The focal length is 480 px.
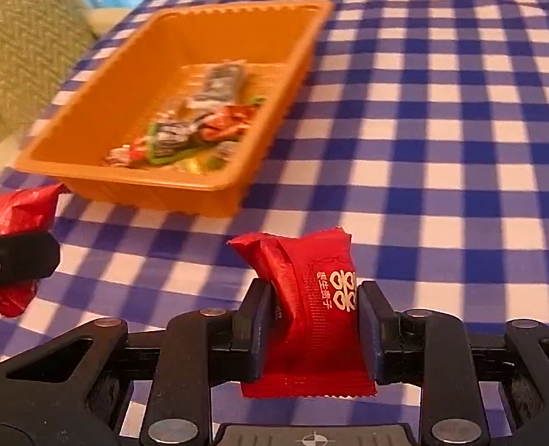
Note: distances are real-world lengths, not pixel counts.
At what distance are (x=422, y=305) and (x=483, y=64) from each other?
28.0 centimetres

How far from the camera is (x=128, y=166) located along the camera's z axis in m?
0.42

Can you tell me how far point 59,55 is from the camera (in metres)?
1.20

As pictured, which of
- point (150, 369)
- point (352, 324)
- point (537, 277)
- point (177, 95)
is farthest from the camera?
point (177, 95)

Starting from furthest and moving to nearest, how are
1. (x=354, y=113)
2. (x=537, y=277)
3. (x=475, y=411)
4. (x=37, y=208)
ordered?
(x=354, y=113)
(x=537, y=277)
(x=37, y=208)
(x=475, y=411)

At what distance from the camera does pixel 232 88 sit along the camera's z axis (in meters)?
0.45

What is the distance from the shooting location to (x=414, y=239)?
311mm

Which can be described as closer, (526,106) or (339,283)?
(339,283)

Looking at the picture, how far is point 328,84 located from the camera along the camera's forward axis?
454mm

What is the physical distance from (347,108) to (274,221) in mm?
140

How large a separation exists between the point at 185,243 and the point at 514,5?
455mm

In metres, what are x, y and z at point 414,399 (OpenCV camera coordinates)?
(0.071, 0.093, 0.233)

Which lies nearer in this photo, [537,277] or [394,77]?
[537,277]

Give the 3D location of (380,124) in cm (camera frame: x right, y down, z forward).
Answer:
(8.9, -8.3, 39.7)

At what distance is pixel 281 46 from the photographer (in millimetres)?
483

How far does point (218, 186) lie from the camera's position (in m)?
0.29

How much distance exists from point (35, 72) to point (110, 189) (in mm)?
1021

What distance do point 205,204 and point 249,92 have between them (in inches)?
6.68

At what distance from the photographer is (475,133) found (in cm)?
36.5

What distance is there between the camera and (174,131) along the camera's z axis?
1.377 feet

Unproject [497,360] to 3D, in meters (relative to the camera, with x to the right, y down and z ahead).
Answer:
(0.042, 0.027, 0.084)

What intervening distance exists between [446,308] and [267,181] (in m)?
0.17

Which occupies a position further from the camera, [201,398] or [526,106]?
[526,106]
